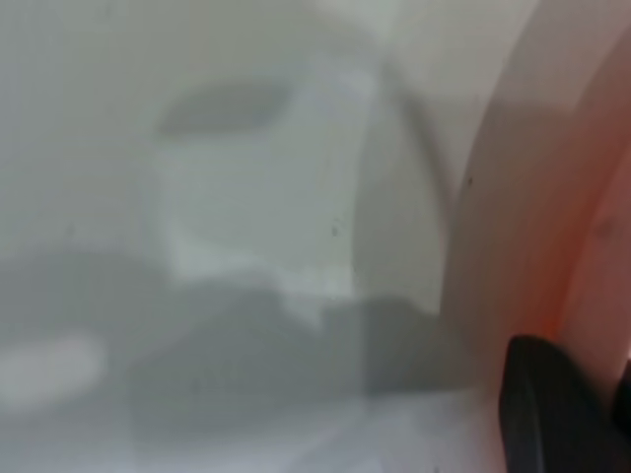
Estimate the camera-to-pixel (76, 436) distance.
I'd estimate 9.2 centimetres.
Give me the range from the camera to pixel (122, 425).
9.5 centimetres, roughly.
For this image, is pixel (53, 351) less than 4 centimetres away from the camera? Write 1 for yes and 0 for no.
0
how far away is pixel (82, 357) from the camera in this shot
Around 9.0 centimetres.
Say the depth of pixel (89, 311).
8.9 centimetres or so.
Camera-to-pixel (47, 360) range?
Somewhere near 8.8 centimetres.
